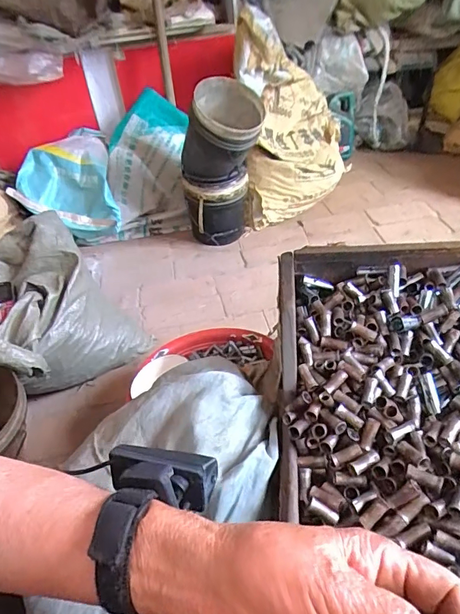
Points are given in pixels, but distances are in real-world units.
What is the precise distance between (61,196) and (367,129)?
1.55 m

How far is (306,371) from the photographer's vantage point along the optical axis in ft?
1.32

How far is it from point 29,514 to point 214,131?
109.5 cm

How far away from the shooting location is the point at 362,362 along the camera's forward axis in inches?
16.11

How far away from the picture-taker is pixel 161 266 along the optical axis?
1.49 metres

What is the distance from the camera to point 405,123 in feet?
6.96

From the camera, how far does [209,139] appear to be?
3.933 ft

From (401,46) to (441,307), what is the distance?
1919 mm

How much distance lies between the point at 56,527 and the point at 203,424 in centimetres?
14.4

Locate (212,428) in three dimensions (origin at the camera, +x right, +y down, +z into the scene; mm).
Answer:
(-15, 104, 367)

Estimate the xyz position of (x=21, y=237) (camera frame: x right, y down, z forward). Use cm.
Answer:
(-45.4, -15.2, 93.5)

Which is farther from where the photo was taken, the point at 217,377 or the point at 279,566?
the point at 217,377

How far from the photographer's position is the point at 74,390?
1.07 meters

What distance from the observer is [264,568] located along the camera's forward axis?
19.9 cm

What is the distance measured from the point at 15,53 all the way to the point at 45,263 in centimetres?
69.3

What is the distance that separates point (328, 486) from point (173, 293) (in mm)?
1077

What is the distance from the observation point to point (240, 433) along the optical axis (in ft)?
1.24

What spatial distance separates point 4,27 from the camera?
1.13m

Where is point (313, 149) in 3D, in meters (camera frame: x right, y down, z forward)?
(0.315, -0.598, 1.625)

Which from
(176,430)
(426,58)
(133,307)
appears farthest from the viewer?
(426,58)

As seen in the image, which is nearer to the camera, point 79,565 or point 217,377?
point 79,565

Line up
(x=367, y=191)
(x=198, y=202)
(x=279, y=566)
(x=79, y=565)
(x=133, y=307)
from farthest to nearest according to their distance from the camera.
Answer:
(x=367, y=191) > (x=198, y=202) > (x=133, y=307) > (x=79, y=565) > (x=279, y=566)
